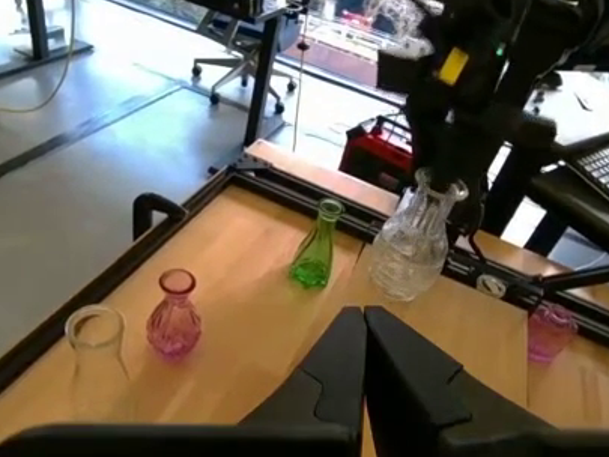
Question: Which lies at the greater depth: the point at (456,412) or the room held office chairs at (232,36)?
[A] the room held office chairs at (232,36) [B] the point at (456,412)
Answer: [A] the room held office chairs at (232,36)

Question: How far from the camera would you say the point at (567,81) is?
[A] 126.5 cm [B] 65.2 cm [C] 245.5 cm
Answer: [A] 126.5 cm

Question: What depth would a depth sensor at the camera report for the point at (137,420)?
[A] 25.9 cm [B] 94.7 cm [C] 49.5 cm
Answer: [C] 49.5 cm

Question: Give the 3D distance separating the room held office chairs at (232,36) and the point at (63,203).
[A] 142.2 cm [B] 1480.3 cm [C] 310.5 cm [D] 677.9 cm
Answer: [A] 142.2 cm

